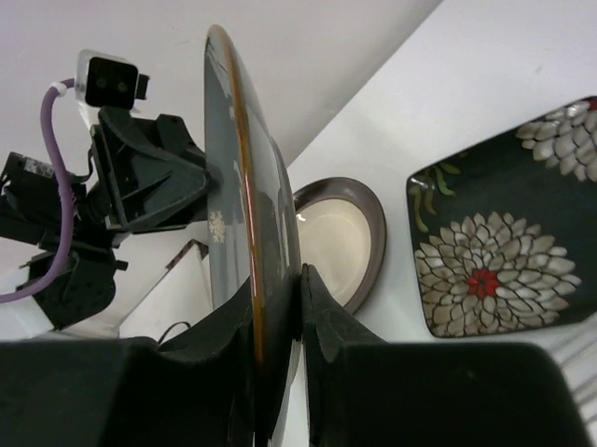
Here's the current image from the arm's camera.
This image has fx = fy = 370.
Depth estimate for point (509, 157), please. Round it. Around 0.36 meters.
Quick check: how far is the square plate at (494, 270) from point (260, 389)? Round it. Around 0.30 meters.
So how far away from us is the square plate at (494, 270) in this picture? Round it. Around 0.33 meters.
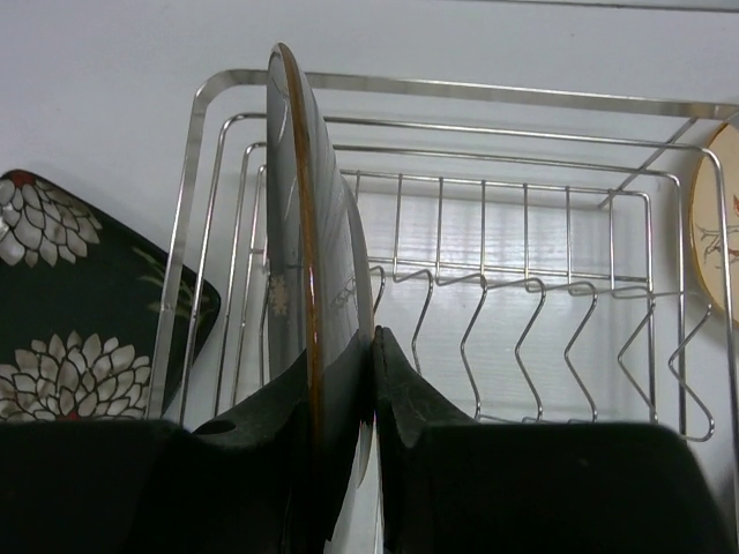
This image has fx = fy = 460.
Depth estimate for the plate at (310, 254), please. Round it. Around 0.11 meters.
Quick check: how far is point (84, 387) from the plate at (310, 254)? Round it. Around 0.28 meters.
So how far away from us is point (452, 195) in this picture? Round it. Around 0.35 meters.
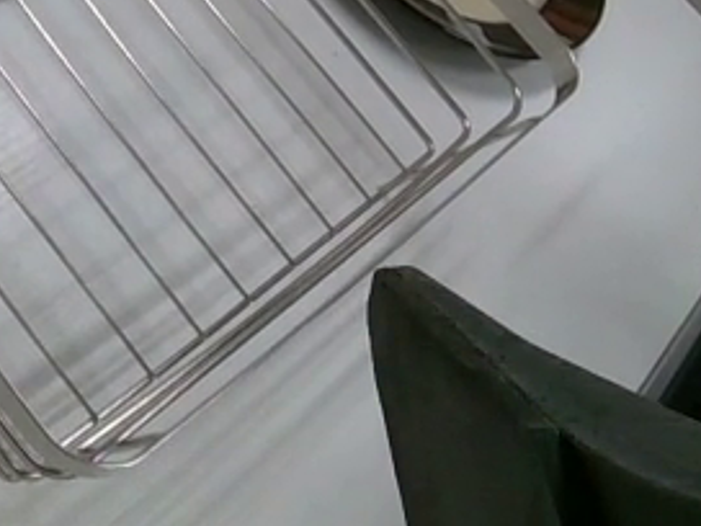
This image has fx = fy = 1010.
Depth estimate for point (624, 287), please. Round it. Around 0.59 meters.
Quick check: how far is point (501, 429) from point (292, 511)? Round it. Around 0.34 meters.
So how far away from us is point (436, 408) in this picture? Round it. Around 0.12 meters.
